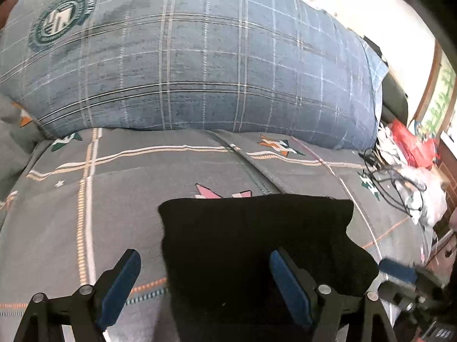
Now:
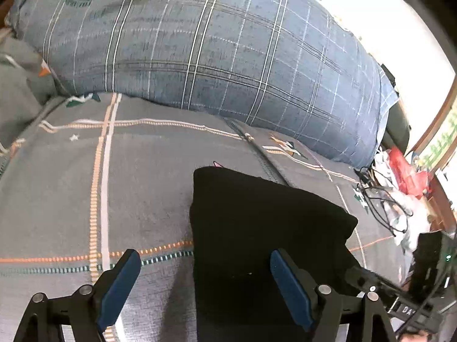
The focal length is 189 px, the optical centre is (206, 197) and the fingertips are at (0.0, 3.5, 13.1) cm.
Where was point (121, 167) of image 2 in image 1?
[103, 207]
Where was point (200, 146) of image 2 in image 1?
[181, 169]
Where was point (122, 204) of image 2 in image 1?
[106, 246]
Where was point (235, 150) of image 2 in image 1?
[219, 165]
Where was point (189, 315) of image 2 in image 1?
out of view
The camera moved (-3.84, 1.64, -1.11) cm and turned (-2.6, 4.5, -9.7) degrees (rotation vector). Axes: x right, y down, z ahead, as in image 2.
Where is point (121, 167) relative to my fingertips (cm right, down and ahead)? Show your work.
In image 1: (103, 207)
Lens distortion: too large to triangulate
Estimated depth ≈ 19.1 cm
Right of the camera ≈ -9.3 cm
Down from the camera ≈ -3.3 cm
Offset = (right, down, depth) - fingertips = (-9.3, -3.3, 19.1) - (0.0, 3.5, 13.1) = (-9.3, -6.8, 6.0) cm
Would the fingertips close on that exact spot? no
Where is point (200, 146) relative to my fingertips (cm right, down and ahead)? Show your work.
In image 1: (181, 169)
Lens distortion: small
With the camera's turn undone = (181, 169) rotated by (2.6, -4.5, 9.7) degrees = (171, 155)
Disparity in x = 171 - 200 = -29 px
Pixels from centre = 171 - 206 = -35 px
Depth = (focal length × move right - pixels from centre × move ahead) / disparity = (189 × (-3.84) - (-35) × (-1.11)) / (-29) = (-725.76 - 38.85) / (-29) = -764.61 / (-29) = 26.4 cm
Right of the camera ≈ -0.9 cm
Down from the camera ≈ -7.3 cm
Offset = (right, down, depth) - fingertips = (-0.9, -7.3, 26.4) - (0.0, 3.5, 13.1) = (-0.9, -10.8, 13.3) cm
Would the fingertips close on that exact spot? no
